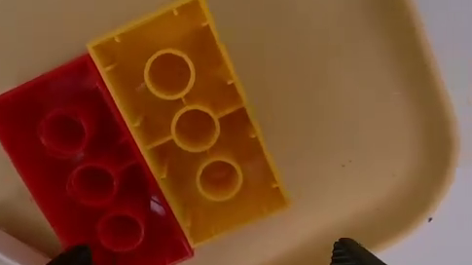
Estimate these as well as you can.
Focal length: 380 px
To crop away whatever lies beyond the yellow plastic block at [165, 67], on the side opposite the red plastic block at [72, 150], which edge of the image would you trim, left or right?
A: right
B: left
A
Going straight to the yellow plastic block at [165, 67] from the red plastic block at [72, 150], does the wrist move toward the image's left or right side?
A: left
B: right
B
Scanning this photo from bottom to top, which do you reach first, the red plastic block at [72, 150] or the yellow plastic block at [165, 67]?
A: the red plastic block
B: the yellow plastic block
A
